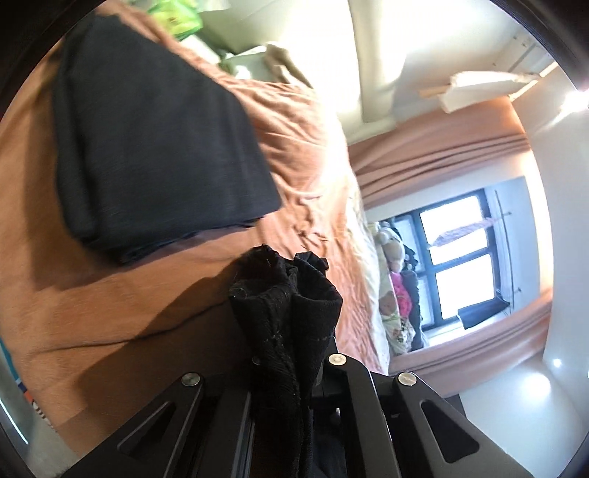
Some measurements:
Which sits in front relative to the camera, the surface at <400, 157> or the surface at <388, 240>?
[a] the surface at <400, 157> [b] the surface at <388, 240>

[a]

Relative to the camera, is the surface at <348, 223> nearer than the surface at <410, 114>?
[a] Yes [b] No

[a]

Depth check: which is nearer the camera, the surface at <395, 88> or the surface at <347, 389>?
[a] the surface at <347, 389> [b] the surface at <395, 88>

[a]

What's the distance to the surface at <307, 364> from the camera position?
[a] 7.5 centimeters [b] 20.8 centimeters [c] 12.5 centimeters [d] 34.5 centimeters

[a]

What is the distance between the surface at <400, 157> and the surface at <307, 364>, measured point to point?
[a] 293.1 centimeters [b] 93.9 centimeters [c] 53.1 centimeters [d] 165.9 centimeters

[d]

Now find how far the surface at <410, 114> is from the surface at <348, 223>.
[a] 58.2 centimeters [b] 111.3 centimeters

[b]

